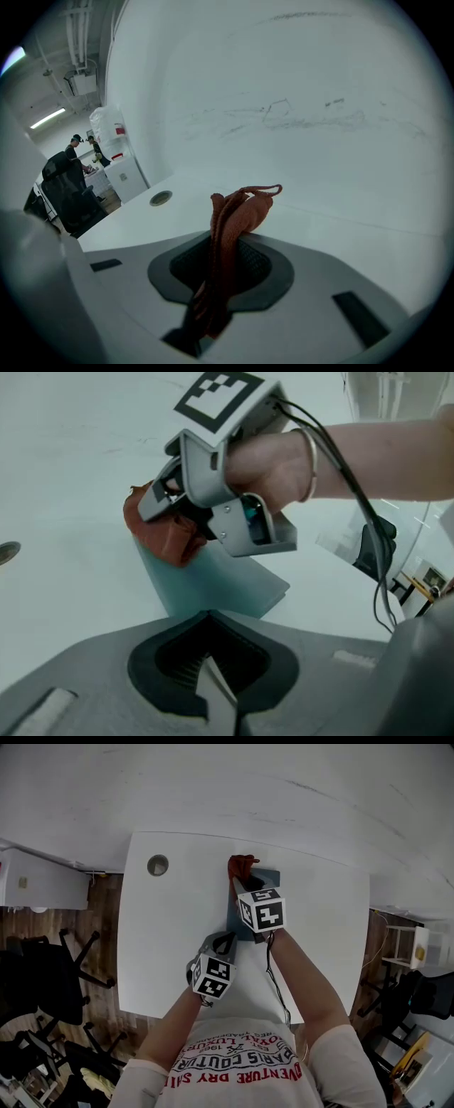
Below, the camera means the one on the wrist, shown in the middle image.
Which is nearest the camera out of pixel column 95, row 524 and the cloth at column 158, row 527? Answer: The cloth at column 158, row 527
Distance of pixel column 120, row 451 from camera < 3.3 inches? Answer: No
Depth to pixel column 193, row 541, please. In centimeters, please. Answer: 14.9 centimeters
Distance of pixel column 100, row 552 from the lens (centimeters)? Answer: 14.7 centimeters
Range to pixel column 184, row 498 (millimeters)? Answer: 125 millimeters
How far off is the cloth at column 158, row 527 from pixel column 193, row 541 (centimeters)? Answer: 4.4 centimeters
